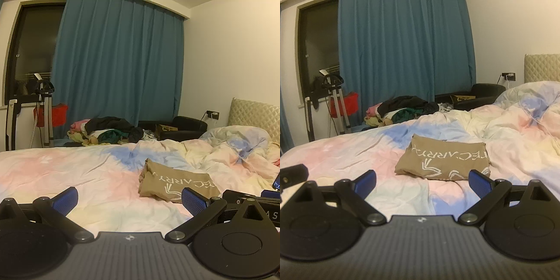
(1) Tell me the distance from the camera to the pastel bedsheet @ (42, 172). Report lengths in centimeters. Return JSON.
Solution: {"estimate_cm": 62}
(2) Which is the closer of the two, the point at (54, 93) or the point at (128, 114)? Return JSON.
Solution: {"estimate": "point at (54, 93)"}
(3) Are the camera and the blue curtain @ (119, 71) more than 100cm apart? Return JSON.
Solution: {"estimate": true}
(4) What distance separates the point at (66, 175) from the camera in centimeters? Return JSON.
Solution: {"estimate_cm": 63}
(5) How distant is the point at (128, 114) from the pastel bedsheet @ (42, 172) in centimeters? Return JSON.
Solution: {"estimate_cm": 162}
